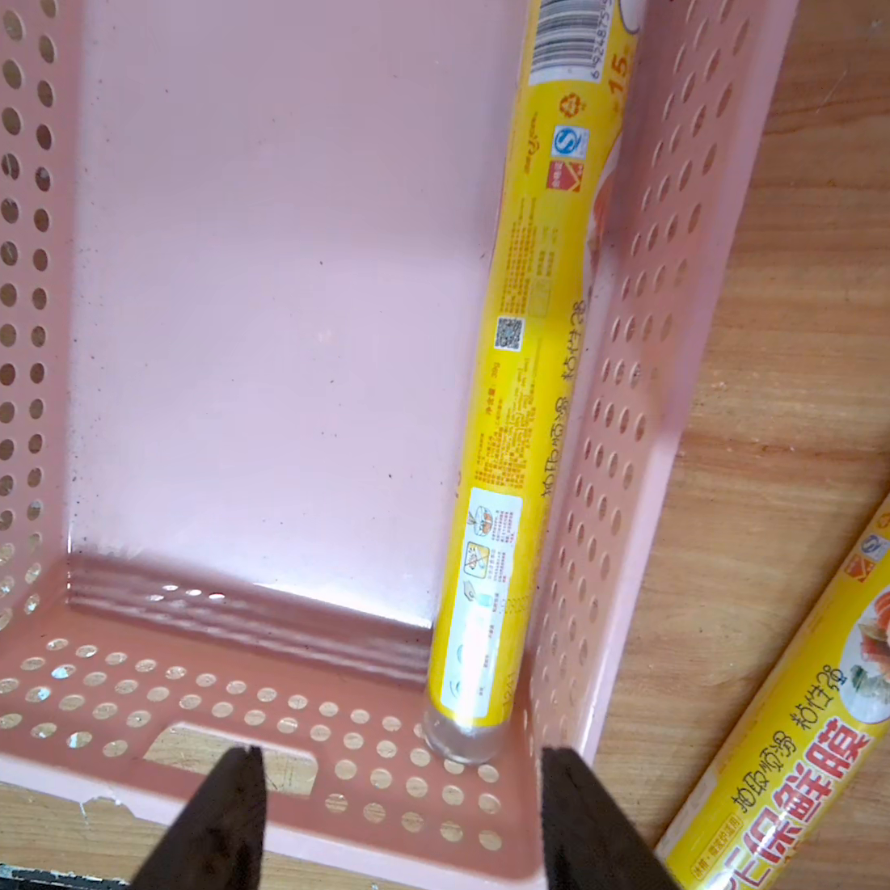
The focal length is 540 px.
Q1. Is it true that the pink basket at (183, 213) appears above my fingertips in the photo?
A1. yes

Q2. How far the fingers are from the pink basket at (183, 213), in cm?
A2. 23.7 centimeters

